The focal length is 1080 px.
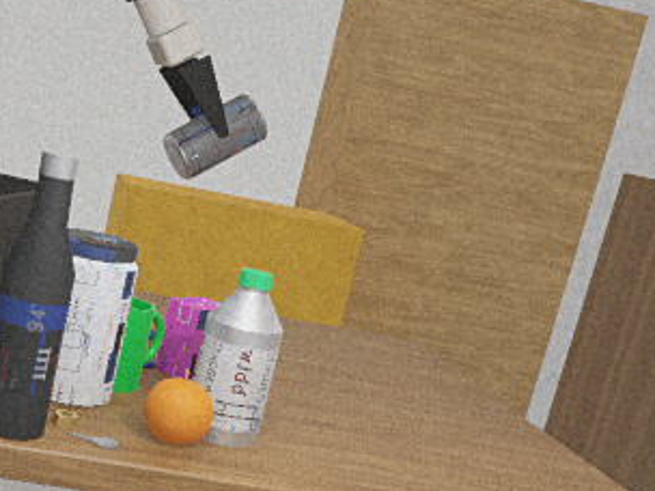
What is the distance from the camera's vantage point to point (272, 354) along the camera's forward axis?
968mm

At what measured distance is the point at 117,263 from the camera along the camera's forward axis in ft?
3.094

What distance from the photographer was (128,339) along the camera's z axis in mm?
1029

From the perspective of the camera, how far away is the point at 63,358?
935mm

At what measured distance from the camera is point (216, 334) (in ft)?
3.138

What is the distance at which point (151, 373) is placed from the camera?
113.9 centimetres

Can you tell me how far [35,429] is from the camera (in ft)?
2.763

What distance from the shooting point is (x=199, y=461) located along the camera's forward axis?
90.0 centimetres

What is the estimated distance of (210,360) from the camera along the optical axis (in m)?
0.959
